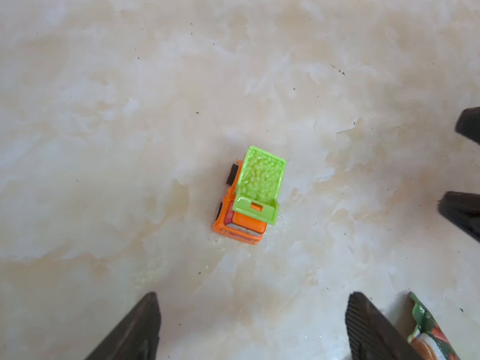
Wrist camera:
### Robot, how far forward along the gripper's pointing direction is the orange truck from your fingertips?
About 5.3 cm.

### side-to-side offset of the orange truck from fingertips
0.6 cm to the left or so.

